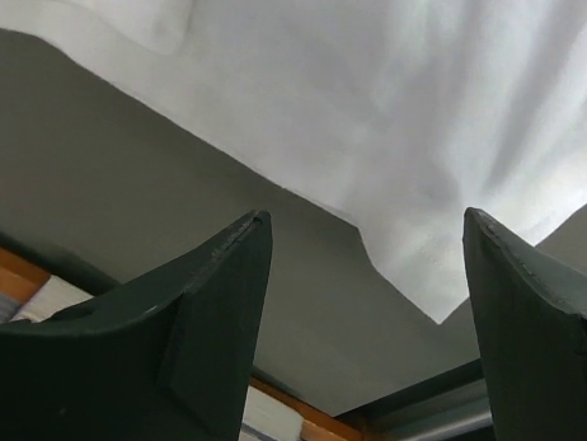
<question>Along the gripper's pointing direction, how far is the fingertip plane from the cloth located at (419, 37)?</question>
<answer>3.0 centimetres.</answer>
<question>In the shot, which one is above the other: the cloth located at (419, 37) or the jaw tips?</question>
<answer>The cloth located at (419, 37).</answer>
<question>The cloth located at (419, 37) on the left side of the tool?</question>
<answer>No.</answer>
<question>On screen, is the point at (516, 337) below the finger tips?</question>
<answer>Yes.</answer>
